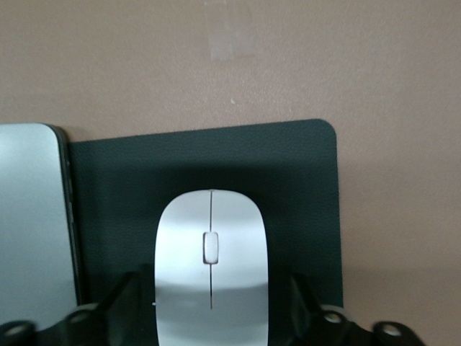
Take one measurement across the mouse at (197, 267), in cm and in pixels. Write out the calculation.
True span ≈ 5.5 cm
Edge pixels: (154, 267), (267, 267)
Apparent span = 267 − 154 = 113 px
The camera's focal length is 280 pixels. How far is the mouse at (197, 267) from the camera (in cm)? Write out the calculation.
Distance = focal length × true span / apparent span = 280 × 5.5 / 113 = 13.6 cm
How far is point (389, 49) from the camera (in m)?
0.15
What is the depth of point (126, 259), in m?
0.16
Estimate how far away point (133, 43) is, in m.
0.15
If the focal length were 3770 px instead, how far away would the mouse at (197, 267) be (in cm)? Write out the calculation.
Distance = focal length × true span / apparent span = 3770 × 5.5 / 113 = 183.5 cm
